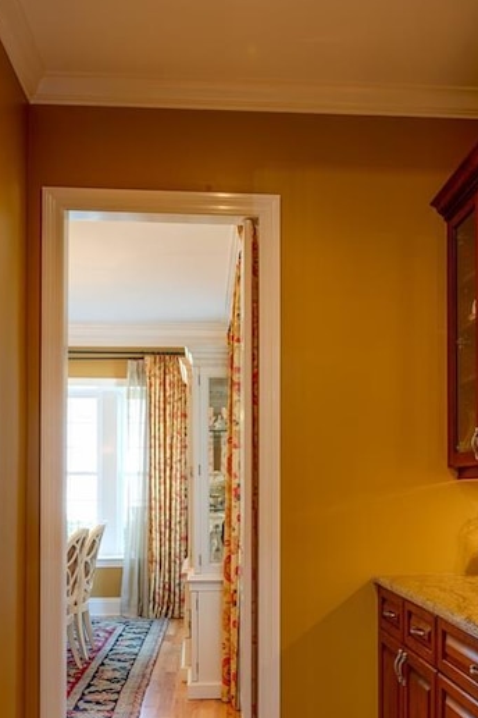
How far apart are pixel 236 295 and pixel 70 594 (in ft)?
8.71

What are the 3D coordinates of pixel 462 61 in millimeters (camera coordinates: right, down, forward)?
(879, -1140, 3038)

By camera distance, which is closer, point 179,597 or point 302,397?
point 302,397

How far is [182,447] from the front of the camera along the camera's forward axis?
7.72m

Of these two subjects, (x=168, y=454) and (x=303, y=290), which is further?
(x=168, y=454)

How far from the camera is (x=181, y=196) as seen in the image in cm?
316

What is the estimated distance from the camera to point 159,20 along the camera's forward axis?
9.19 ft

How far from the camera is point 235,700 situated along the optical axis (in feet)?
13.0

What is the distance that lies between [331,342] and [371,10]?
1185 millimetres

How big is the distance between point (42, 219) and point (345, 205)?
1261 mm

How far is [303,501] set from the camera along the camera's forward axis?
9.74 ft

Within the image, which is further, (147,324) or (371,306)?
(147,324)

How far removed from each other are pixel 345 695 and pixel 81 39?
2.75 metres

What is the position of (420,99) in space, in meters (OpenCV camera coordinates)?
(0.77, -1.07, 3.24)

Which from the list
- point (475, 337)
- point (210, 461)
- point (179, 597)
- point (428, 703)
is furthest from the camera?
point (179, 597)

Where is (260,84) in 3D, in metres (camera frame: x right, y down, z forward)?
(0.09, -1.09, 3.18)

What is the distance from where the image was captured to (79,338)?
763cm

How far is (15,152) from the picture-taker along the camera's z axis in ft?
9.82

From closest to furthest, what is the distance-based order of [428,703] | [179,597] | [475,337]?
1. [428,703]
2. [475,337]
3. [179,597]

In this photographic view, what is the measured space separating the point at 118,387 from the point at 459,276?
533cm

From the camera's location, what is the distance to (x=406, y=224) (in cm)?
320

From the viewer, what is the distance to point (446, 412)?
306 centimetres

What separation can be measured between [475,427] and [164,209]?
1548 millimetres
